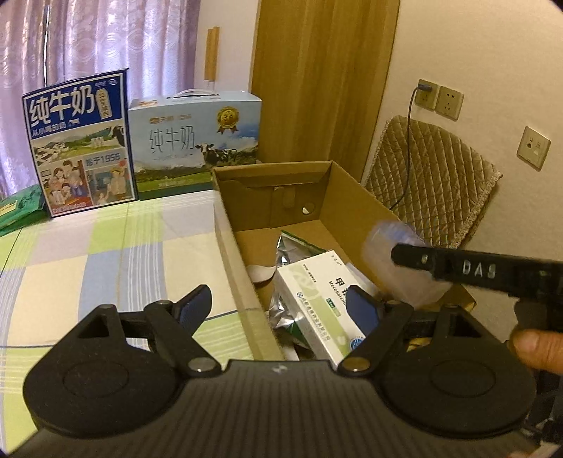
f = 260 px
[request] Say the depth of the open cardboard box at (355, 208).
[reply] The open cardboard box at (355, 208) sits 41.0 centimeters from the camera.
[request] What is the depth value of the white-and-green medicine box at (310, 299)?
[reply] Measured from the camera, the white-and-green medicine box at (310, 299) is 23.6 centimeters away.
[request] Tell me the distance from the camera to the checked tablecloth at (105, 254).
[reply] The camera is separated from the checked tablecloth at (105, 254) by 37.9 centimeters.
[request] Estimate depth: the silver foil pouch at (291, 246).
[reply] In camera coordinates, the silver foil pouch at (291, 246) has a depth of 35.6 centimeters.
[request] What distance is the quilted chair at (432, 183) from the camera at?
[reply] The camera is separated from the quilted chair at (432, 183) by 66.9 centimeters.
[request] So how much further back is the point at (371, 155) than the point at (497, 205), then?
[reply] The front-to-back separation from the point at (497, 205) back to the point at (371, 155) is 39.6 centimeters.
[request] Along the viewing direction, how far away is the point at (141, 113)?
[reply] The camera depth at the point at (141, 113) is 40.9 centimeters.
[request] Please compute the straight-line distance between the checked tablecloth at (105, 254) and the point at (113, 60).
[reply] The point at (113, 60) lies at a distance from the checked tablecloth at (105, 254) of about 117.4 centimeters.
